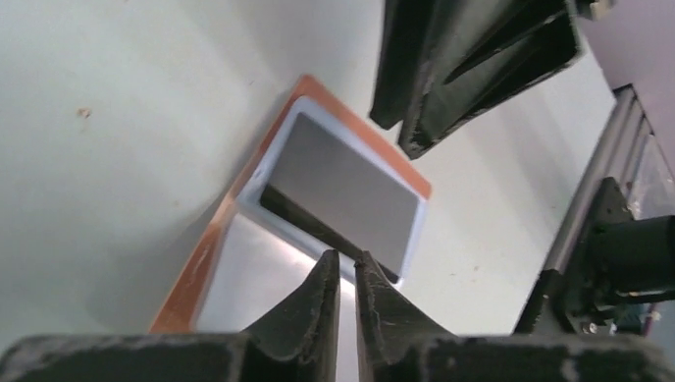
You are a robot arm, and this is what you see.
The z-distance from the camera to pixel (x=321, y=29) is 10 in.
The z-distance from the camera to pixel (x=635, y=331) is 15 in.
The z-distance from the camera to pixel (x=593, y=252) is 14 in.
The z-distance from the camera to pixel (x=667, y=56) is 21 in.
